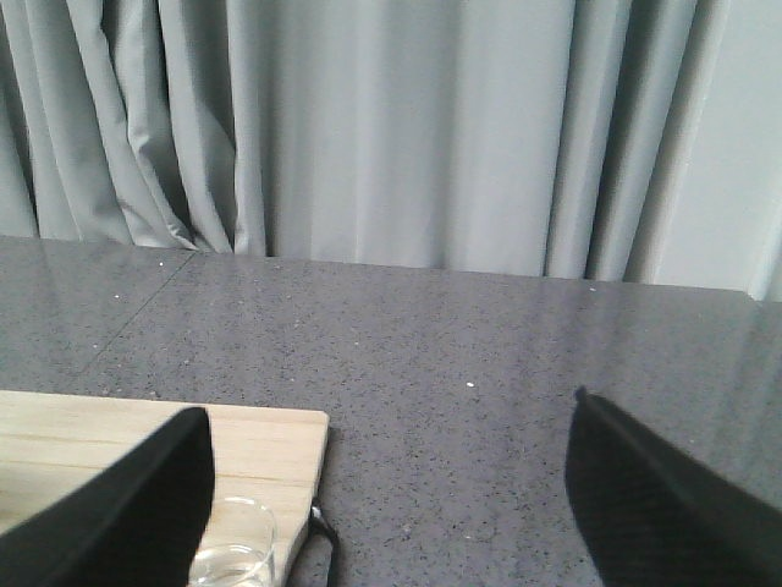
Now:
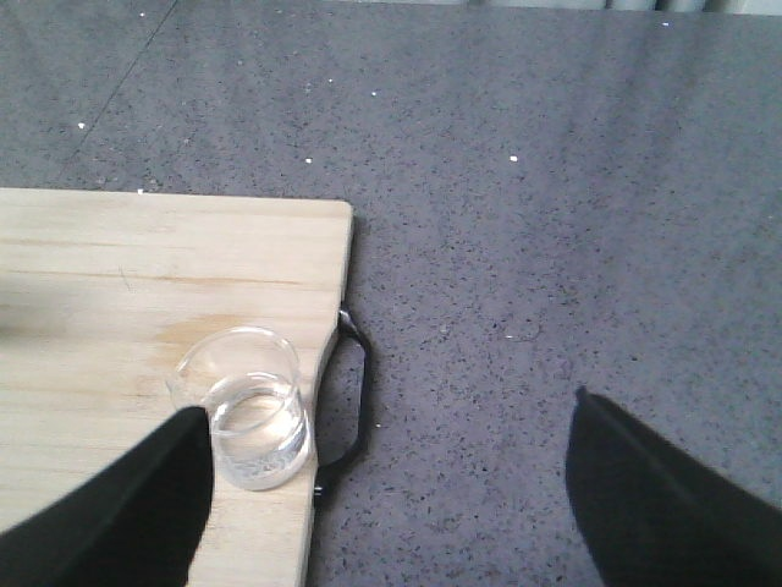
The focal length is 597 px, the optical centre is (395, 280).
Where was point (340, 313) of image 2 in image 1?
[312, 509]
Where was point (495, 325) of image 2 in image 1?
[454, 526]
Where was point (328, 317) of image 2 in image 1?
[300, 510]
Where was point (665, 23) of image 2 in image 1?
[592, 289]
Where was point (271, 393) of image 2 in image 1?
[244, 572]
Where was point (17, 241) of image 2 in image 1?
[24, 436]
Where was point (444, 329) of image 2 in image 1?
[407, 529]
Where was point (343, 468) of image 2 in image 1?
out of view
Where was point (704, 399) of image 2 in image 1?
out of view
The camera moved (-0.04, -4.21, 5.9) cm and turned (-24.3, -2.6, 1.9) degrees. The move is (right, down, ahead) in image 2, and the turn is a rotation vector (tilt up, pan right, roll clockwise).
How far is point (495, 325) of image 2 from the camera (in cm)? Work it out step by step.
In image 1: (454, 526)
Lens distortion: small
With the camera's turn undone = (454, 526) rotated by (24.3, 2.6, -1.9) degrees = (480, 258)
Shift in y = 258 - 325 = -67 px
Pixels from centre = 258 - 280 = -22 px
Depth = (focal length * move down - pixels from centre * move ahead) / shift = (597 * (-4.21) - (-22) * 5.9) / (-67) = (-2513.37 - (-129.8)) / (-67) = -2383.57 / (-67) = 35.6 cm
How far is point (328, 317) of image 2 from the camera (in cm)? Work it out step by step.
In image 1: (300, 510)
Lens distortion: small
With the camera's turn undone = (300, 510) rotated by (24.3, 2.6, -1.9) degrees = (336, 248)
Shift in y = 248 - 317 = -69 px
Pixels from centre = 248 - 280 = -32 px
Depth = (focal length * move down - pixels from centre * move ahead) / shift = (597 * (-4.21) - (-32) * 5.9) / (-69) = (-2513.37 - (-188.8)) / (-69) = -2324.57 / (-69) = 33.7 cm
